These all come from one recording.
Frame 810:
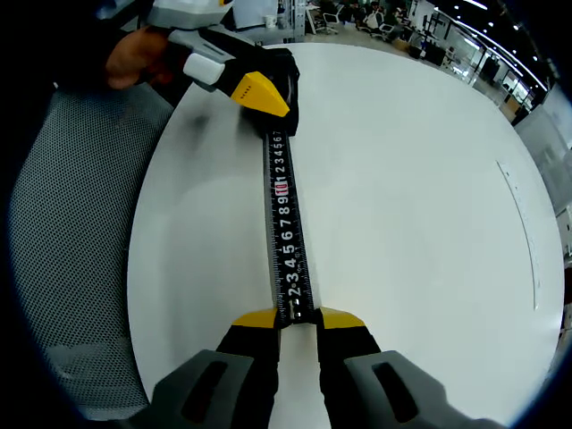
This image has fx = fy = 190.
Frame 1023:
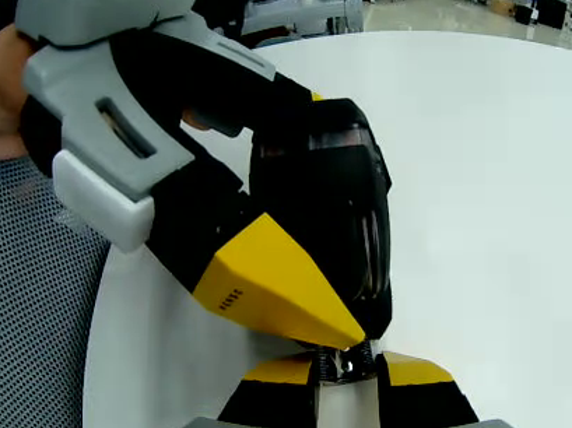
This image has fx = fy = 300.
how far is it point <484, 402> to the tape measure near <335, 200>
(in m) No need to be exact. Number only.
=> 0.11
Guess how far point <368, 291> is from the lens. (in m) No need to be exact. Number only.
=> 0.09
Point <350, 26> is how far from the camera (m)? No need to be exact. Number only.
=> 0.73
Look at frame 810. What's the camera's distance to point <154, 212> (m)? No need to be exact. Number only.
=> 0.16
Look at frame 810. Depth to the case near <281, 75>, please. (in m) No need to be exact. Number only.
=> 0.14
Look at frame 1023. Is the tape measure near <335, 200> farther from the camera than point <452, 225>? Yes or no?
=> no
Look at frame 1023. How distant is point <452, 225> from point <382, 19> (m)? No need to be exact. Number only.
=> 3.09
